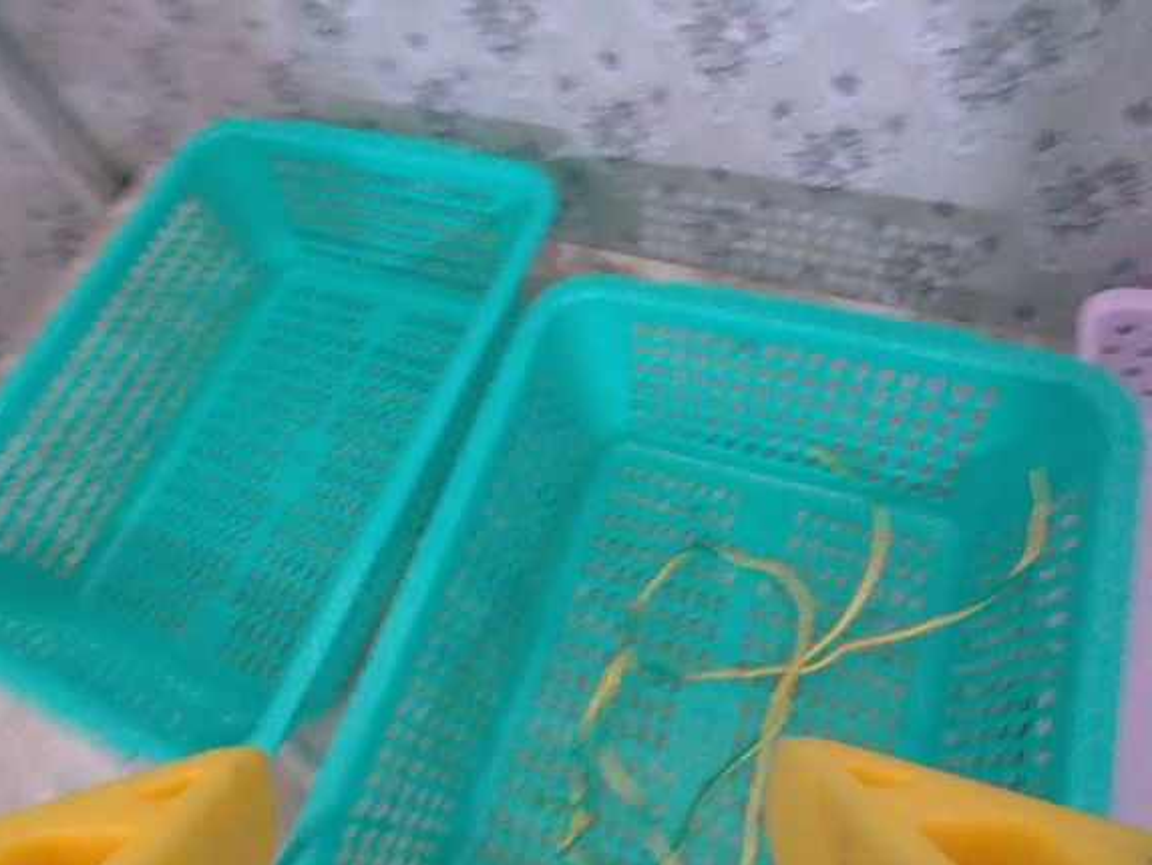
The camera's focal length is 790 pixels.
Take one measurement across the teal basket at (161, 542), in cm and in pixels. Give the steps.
True size ≈ 35.2 cm
Edges: (60, 712), (384, 136)
Apparent size = sqrt((384 - 60)^2 + (712 - 136)^2) = 661 px
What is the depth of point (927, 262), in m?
0.427
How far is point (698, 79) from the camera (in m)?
0.388
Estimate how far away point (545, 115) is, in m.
0.449
